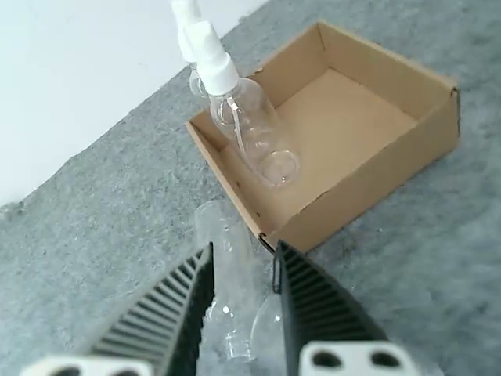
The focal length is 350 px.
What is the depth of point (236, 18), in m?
0.48
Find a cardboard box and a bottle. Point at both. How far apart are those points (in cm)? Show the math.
Cardboard box: at (368, 115), depth ≈ 30.0 cm
Bottle: at (243, 111), depth ≈ 24.1 cm
Offset across the image ≈ 10.6 cm
Depth offset = 30.0 − 24.1 = 5.9 cm
Distance = √(offset across the image² + depth offset²) = √(10.6² + 5.9²) = 12.1 cm
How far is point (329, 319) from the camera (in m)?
0.09
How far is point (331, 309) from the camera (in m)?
0.09
